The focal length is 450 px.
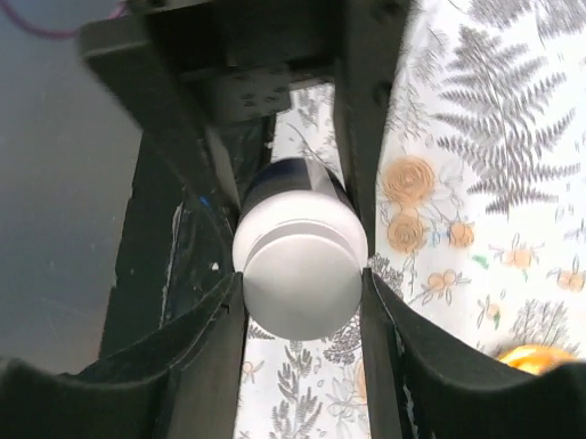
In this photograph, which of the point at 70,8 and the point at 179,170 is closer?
the point at 179,170

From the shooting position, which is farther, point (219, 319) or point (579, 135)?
point (579, 135)

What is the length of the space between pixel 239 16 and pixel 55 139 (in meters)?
0.385

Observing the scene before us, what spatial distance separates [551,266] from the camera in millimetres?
298

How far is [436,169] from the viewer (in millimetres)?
337

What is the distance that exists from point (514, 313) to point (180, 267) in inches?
10.27

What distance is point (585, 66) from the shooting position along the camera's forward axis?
0.322 m

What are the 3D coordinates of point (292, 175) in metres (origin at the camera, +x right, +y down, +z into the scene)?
(0.000, -0.018, 0.179)

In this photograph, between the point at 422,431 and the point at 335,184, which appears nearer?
the point at 422,431

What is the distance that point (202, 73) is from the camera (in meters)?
0.176

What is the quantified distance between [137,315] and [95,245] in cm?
8.1

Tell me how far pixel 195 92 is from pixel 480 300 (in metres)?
0.235

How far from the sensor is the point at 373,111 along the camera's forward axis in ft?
0.531

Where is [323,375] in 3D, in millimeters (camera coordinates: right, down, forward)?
(22, 114, 325)

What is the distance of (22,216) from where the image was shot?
447mm

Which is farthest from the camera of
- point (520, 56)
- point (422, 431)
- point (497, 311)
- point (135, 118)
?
point (520, 56)

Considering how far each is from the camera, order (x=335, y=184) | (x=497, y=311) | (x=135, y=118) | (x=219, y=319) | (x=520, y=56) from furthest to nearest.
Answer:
(x=520, y=56)
(x=497, y=311)
(x=335, y=184)
(x=135, y=118)
(x=219, y=319)

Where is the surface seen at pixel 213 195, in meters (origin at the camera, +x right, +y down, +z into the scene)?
(-0.031, -0.009, 0.176)

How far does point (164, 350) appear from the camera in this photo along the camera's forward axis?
0.084 m

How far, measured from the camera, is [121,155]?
42.8 cm

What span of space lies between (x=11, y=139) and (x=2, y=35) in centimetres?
13.8

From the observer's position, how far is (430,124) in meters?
0.346

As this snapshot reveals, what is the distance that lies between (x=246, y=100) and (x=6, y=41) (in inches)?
18.16
